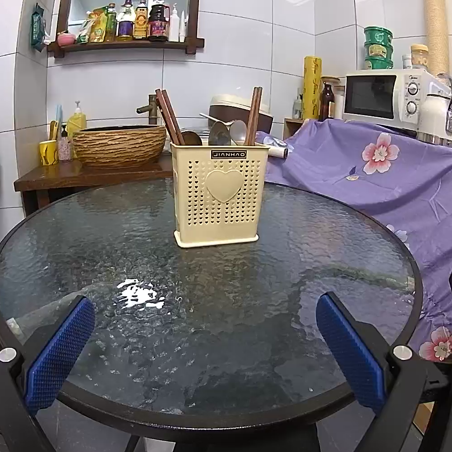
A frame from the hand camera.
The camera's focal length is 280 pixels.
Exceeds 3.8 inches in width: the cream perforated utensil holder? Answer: Yes
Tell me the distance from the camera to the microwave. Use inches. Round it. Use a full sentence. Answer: The microwave appears at a camera distance of 34 inches.
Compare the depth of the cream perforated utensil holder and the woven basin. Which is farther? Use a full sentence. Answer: In terms of distance to the camera, between the cream perforated utensil holder and the woven basin the larger belongs to the woven basin.
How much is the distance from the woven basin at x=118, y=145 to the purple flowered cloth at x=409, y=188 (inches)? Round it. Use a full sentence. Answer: Measured in 3D, the distance from the woven basin to the purple flowered cloth is 38 inches.
